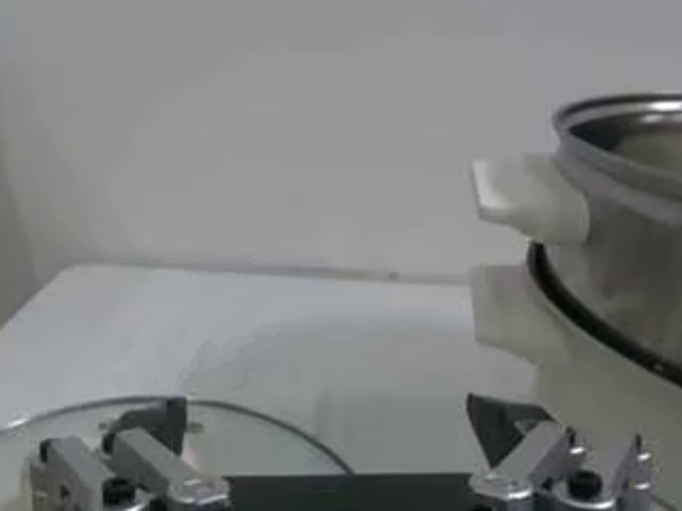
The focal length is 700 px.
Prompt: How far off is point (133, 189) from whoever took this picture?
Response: approx. 688 millimetres

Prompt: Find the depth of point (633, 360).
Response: approx. 272 millimetres

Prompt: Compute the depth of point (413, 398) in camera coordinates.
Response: approx. 510 millimetres

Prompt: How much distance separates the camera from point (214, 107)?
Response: approx. 655 millimetres

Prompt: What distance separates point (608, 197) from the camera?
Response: approx. 277 millimetres

